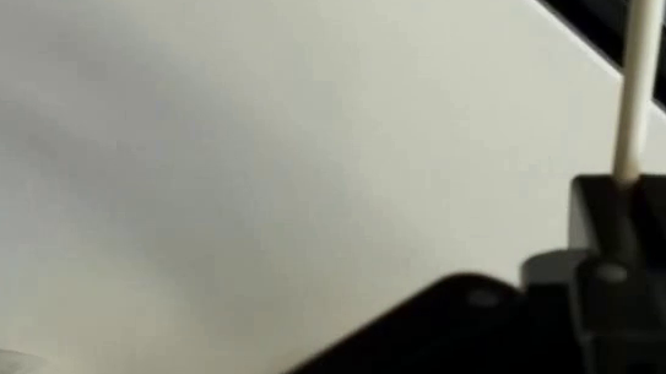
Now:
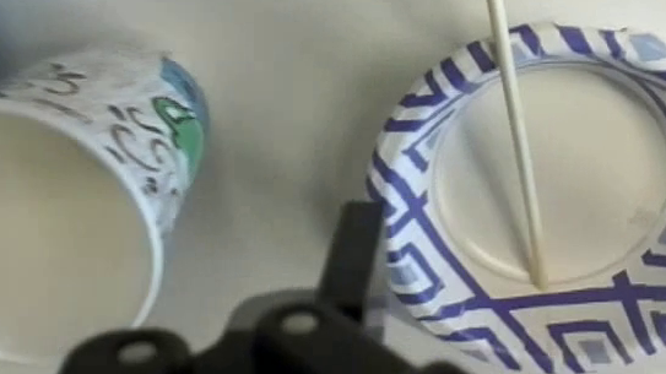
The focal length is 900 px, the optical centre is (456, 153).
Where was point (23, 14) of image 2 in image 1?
out of view
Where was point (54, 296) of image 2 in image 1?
out of view
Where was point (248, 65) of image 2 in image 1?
out of view
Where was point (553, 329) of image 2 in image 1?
out of view
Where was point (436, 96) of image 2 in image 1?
out of view
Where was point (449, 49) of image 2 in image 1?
out of view
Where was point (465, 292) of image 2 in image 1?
out of view
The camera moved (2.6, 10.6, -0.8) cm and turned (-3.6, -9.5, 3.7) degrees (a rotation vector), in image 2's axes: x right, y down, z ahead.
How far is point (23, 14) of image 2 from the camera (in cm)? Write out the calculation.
Same point in image 1: out of view, so can't triangulate
Estimated depth ≈ 35.5 cm
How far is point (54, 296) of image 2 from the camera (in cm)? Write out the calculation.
Same point in image 1: out of view, so can't triangulate
Estimated depth ≈ 28.5 cm
